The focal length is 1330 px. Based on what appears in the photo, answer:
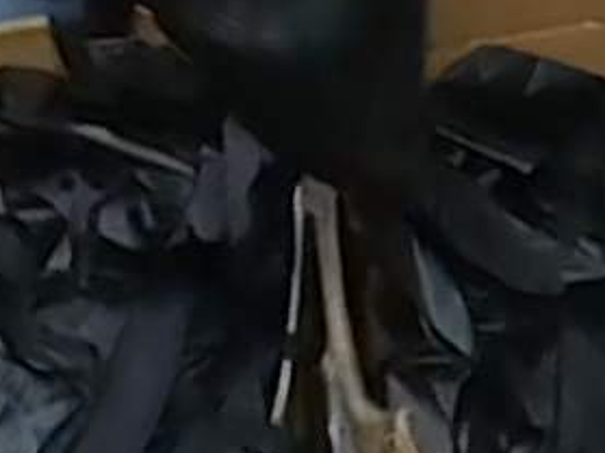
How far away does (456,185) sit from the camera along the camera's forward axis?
1.096 m

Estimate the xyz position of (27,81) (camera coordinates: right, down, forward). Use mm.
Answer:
(-209, -112, 1042)

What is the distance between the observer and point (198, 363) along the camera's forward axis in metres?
0.885

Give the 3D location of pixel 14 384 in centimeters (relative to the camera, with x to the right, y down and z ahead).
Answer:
(-18.8, 10.3, 90.5)

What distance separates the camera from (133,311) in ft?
3.018

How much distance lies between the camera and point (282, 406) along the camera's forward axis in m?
0.735

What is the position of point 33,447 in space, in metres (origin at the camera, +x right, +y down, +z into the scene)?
(-0.168, 0.139, 0.870)

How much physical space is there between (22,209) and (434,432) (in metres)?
0.336

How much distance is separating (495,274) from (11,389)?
0.376 meters

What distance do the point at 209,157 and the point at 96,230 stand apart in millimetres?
101

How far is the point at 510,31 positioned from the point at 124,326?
1.530 ft

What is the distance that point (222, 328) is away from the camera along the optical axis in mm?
880

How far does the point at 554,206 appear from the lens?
1.144 meters

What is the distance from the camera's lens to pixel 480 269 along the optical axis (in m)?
1.044

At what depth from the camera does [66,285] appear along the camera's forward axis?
3.130 ft

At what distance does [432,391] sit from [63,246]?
0.289 metres

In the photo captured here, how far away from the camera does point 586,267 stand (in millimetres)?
1070
